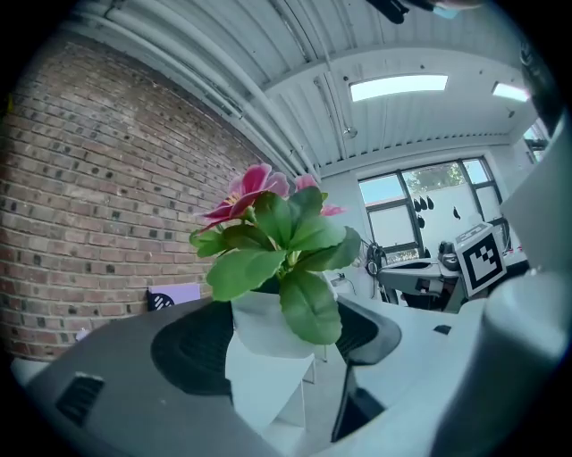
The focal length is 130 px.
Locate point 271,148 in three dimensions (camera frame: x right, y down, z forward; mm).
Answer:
(-172, -1009, 1551)

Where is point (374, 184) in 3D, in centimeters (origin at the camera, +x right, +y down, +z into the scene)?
(189.7, -94.1, 249.3)

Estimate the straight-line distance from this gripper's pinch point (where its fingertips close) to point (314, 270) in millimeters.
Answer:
39

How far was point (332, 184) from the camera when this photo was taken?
101.94 inches

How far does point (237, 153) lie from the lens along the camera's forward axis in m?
1.175

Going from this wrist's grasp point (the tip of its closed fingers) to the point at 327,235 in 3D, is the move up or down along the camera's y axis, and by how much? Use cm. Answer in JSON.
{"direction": "up", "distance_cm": 4.9}

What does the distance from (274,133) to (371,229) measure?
7.235 feet

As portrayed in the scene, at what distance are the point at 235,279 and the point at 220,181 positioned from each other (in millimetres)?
1068

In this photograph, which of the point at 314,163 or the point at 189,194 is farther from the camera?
the point at 314,163

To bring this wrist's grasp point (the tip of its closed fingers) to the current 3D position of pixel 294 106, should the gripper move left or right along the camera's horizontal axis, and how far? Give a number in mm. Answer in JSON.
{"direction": "right", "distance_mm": 111}

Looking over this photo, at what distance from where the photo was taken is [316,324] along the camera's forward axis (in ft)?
0.214

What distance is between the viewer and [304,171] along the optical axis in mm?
2118

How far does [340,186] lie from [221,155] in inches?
88.91

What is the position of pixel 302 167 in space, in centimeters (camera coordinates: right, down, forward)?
(28.6, -99.5, 207.1)

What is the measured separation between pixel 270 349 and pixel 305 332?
4.1 cm

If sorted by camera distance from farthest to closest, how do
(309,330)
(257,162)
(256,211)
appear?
(257,162) > (256,211) > (309,330)

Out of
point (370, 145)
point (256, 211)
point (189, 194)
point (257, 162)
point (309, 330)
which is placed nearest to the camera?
point (309, 330)

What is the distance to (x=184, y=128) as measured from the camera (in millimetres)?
682

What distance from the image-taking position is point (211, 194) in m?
0.857

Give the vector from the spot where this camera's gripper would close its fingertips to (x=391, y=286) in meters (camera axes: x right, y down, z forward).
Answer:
(0.160, 0.040, 0.062)

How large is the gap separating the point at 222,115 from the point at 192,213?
108.3 cm

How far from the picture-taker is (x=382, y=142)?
1903 mm

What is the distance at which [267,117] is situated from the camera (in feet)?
4.008

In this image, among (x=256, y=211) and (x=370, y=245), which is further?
(x=370, y=245)

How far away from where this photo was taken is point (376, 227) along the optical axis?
93.08 inches

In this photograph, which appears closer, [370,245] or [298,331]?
[298,331]

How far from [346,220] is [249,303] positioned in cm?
255.2
